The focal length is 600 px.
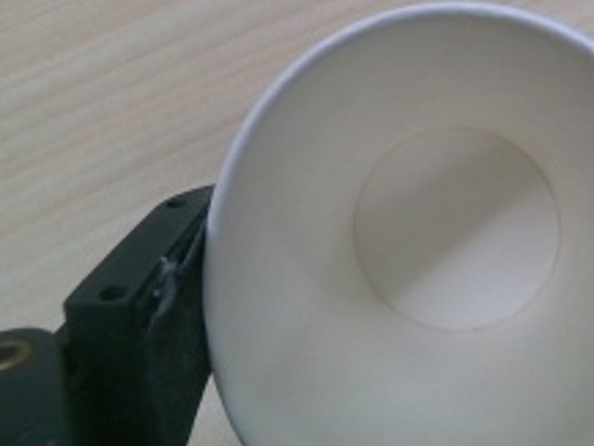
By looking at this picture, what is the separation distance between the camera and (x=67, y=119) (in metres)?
0.194

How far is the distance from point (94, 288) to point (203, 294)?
0.016 m

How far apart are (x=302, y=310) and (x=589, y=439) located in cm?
4.7

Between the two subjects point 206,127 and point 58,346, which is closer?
point 58,346

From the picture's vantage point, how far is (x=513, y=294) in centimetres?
11.3

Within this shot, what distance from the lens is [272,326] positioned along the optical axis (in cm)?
9.4

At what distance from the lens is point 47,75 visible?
19.9 centimetres

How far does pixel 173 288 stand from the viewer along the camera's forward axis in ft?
0.251

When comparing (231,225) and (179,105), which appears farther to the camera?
(179,105)

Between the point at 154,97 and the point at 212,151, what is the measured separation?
2.7 cm

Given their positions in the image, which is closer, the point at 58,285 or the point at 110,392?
the point at 110,392

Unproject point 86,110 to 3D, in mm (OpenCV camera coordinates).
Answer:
(-65, -35, 194)

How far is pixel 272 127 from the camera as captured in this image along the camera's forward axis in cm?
8.4

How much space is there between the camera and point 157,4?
0.202m

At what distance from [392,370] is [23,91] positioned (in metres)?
0.156

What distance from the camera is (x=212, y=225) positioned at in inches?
3.32

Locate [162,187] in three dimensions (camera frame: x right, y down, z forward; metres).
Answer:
(-0.039, -0.011, 0.183)

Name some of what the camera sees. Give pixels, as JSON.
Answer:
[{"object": "white paper cup", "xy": [458, 250]}]
